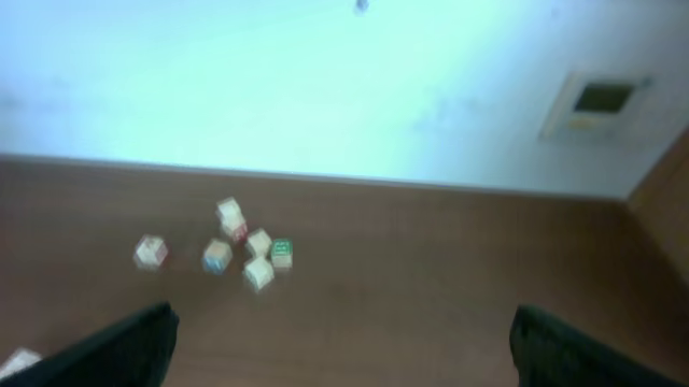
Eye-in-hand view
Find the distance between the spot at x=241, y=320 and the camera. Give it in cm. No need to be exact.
Approximately 49 centimeters
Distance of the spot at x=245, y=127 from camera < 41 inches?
Yes
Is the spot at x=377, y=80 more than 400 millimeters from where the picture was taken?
Yes
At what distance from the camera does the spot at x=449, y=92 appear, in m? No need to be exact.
Approximately 0.59 meters
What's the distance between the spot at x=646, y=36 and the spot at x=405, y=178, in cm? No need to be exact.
Approximately 43 centimeters
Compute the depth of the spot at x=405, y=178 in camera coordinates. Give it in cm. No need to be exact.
Approximately 72 centimeters
